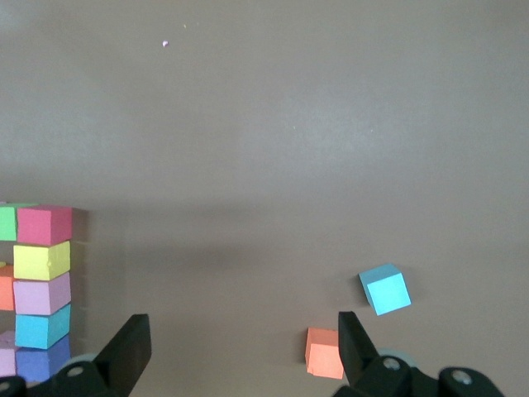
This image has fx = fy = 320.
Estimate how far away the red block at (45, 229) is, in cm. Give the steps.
Physical size ≈ 6.9 cm
Edges: (45, 205), (45, 245)
Size in pixels = 245 − 205 = 40 px
Distance from the camera = focal length × physical size / size in pixels = 320 × 6.9 / 40 = 55.2 cm
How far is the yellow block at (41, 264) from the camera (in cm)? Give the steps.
Physical size ≈ 5.9 cm
Edges: (41, 246), (42, 280)
Size in pixels = √((42 − 41)² + (280 − 246)²) = 34 px
Distance from the camera = focal length × physical size / size in pixels = 320 × 5.9 / 34 = 55.5 cm
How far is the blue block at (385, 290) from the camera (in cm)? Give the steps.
Physical size ≈ 7.6 cm
Edges: (377, 267), (393, 310)
Size in pixels = √((393 − 377)² + (310 − 267)²) = 46 px
Distance from the camera = focal length × physical size / size in pixels = 320 × 7.6 / 46 = 52.9 cm
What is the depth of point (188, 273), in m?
0.604
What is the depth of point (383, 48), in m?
0.549
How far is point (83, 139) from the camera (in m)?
0.582
